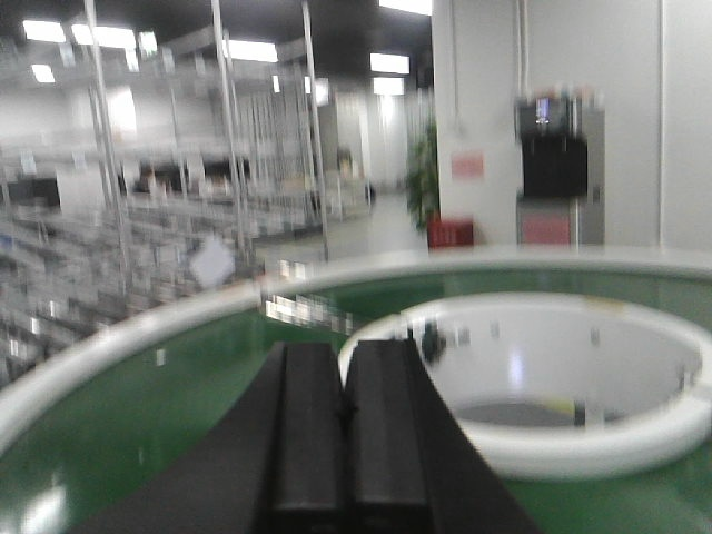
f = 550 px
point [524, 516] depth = 7.4 cm
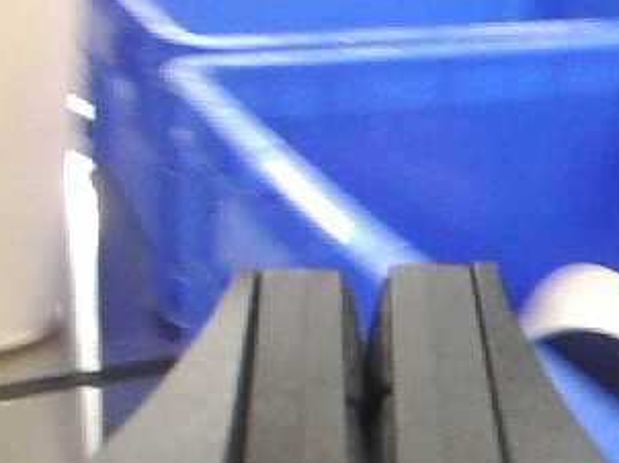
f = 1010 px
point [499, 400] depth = 9.3 cm
